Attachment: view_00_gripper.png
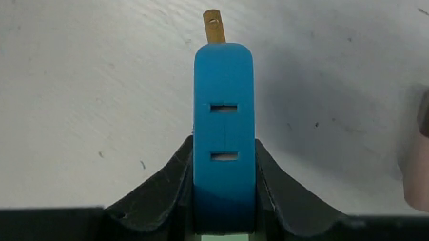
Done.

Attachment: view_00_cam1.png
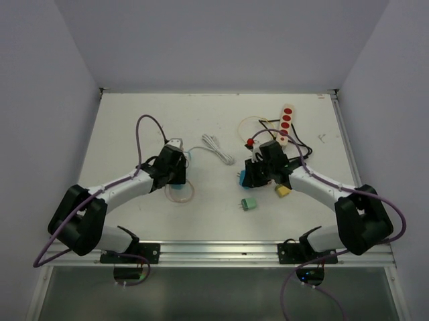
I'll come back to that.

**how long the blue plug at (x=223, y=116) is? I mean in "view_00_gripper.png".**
My estimate is 2.0 inches.

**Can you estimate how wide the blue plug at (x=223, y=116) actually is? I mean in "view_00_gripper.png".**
roughly 0.6 inches

